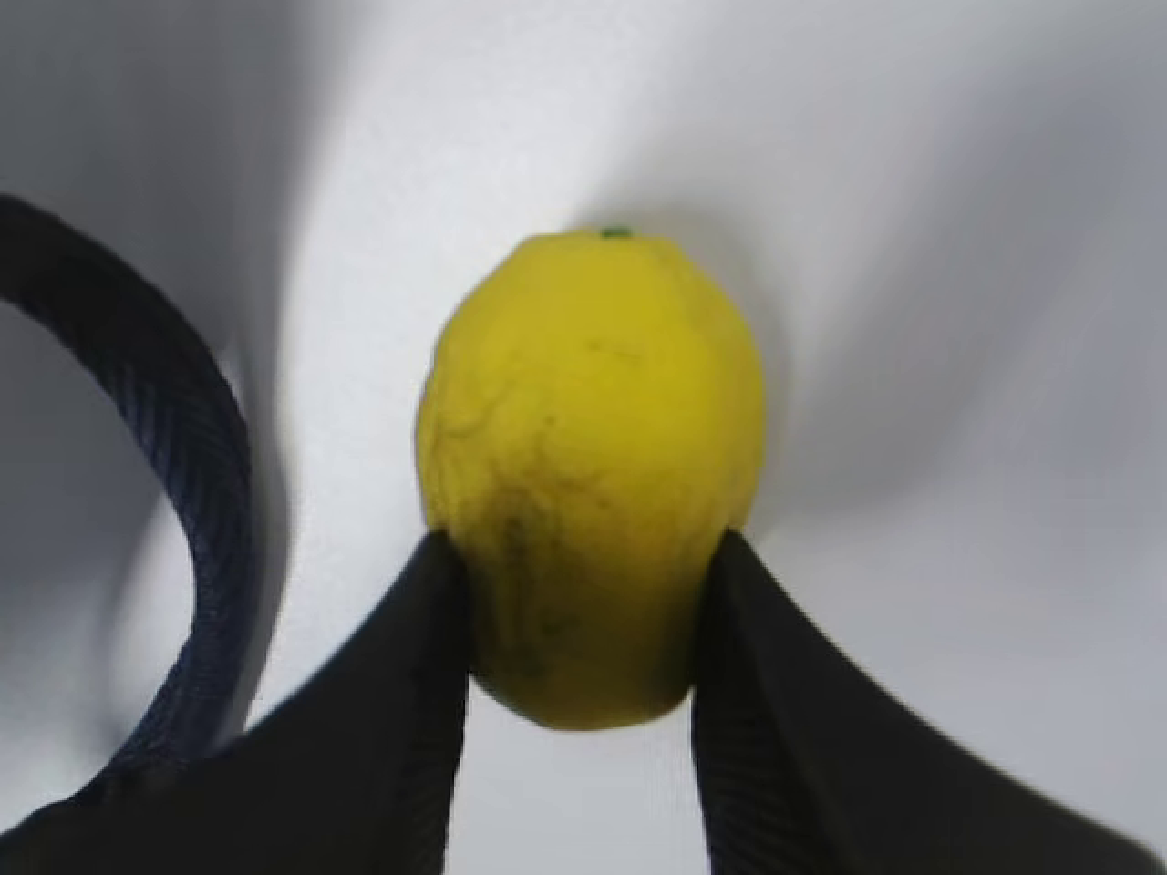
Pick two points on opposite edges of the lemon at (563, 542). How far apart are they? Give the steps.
Actual size ≈ 6.2 cm
Edges: (521, 714), (640, 238)
Apparent size = √((640 - 521)² + (714 - 238)²) = 491 px
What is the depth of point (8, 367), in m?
0.154
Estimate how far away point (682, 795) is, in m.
0.155
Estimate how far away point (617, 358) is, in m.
0.102
